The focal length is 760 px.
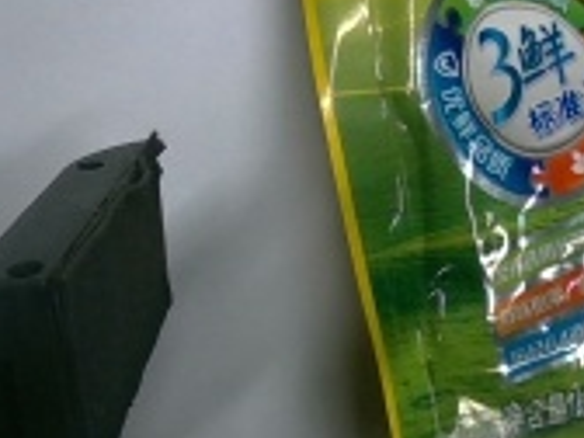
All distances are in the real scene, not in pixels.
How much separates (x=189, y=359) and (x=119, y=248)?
4.2cm

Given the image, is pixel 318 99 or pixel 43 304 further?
pixel 318 99

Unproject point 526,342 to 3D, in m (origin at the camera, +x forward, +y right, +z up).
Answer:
(0.118, 0.037, -0.020)

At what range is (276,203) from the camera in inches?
5.03

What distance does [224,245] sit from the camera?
125 millimetres

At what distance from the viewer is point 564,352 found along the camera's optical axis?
11.9cm

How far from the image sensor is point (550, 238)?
0.120m

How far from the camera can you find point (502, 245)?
0.118m

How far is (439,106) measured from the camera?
4.68 inches

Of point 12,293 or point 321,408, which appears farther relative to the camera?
point 321,408

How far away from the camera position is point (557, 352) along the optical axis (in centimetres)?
11.8

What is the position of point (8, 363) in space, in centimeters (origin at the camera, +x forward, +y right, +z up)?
(6.7, -2.5, -1.3)

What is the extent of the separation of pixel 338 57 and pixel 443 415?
0.058 m

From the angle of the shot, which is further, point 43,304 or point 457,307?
point 457,307

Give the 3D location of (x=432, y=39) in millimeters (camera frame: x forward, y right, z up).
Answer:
(120, 23, 29)

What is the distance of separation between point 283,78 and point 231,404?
5.5 cm

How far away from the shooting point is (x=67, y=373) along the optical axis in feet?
0.224

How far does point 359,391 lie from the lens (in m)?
0.130

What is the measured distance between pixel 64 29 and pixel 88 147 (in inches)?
0.74
